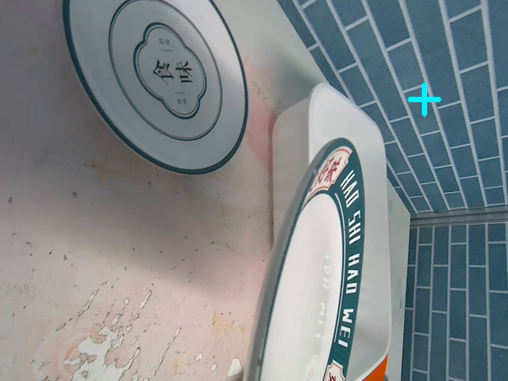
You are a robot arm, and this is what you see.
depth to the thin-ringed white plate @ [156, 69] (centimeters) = 28
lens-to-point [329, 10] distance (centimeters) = 47
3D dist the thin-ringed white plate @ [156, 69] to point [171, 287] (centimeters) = 19
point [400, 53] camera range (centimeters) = 50
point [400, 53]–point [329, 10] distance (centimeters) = 13
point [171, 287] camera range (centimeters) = 25
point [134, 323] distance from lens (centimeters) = 22
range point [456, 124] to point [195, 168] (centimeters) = 56
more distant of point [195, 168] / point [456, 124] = point [456, 124]
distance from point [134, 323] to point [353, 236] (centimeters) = 19
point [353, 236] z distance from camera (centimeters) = 20
